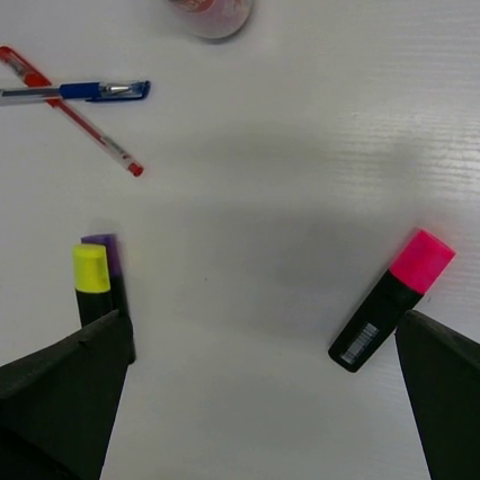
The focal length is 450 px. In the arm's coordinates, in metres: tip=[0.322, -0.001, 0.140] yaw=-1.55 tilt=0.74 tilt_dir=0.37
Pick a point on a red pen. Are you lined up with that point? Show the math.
Red pen: pixel (27, 72)
Going straight down, the gripper lands at: (335, 250)
Error right in the picture ≈ -0.230 m
Error up in the picture ≈ 0.126 m
Picture right, in the arm's axes = (cos(yaw), sin(yaw)) = (cos(-1.55), sin(-1.55)) = (0.021, -1.000)
Picture up, in the arm's axes = (-sin(yaw), cos(yaw)) = (1.000, 0.021)
Move = error right * picture right + error up * picture up = -0.230 * (0.021, -1.000) + 0.126 * (1.000, 0.021) = (0.121, 0.233) m
Target = tip + move = (0.322, -0.001) + (0.121, 0.233) = (0.443, 0.232) m
Distance to move = sqrt(0.121^2 + 0.233^2) = 0.263 m
Lined up (within 0.02 m)? 0.263 >= 0.02, so no
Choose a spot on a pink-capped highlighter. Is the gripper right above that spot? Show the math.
Pink-capped highlighter: pixel (425, 258)
Going straight down, the gripper lands at: (335, 250)
Error right in the picture ≈ 0.057 m
Error up in the picture ≈ 0.000 m
Picture right, in the arm's axes = (cos(yaw), sin(yaw)) = (cos(-1.55), sin(-1.55)) = (0.021, -1.000)
Picture up, in the arm's axes = (-sin(yaw), cos(yaw)) = (1.000, 0.021)
Move = error right * picture right + error up * picture up = 0.057 * (0.021, -1.000) + 0.000 * (1.000, 0.021) = (0.001, -0.057) m
Target = tip + move = (0.322, -0.001) + (0.001, -0.057) = (0.323, -0.058) m
Distance to move = sqrt(0.001^2 + (-0.057)^2) = 0.057 m
Lined up (within 0.02 m)? 0.057 >= 0.02, so no
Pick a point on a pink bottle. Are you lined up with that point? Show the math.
Pink bottle: pixel (214, 7)
Going straight down, the gripper lands at: (335, 250)
Error right in the picture ≈ -0.062 m
Error up in the picture ≈ 0.141 m
Picture right, in the arm's axes = (cos(yaw), sin(yaw)) = (cos(-1.55), sin(-1.55)) = (0.021, -1.000)
Picture up, in the arm's axes = (-sin(yaw), cos(yaw)) = (1.000, 0.021)
Move = error right * picture right + error up * picture up = -0.062 * (0.021, -1.000) + 0.141 * (1.000, 0.021) = (0.140, 0.065) m
Target = tip + move = (0.322, -0.001) + (0.140, 0.065) = (0.462, 0.064) m
Distance to move = sqrt(0.140^2 + 0.065^2) = 0.154 m
Lined up (within 0.02 m)? 0.154 >= 0.02, so no
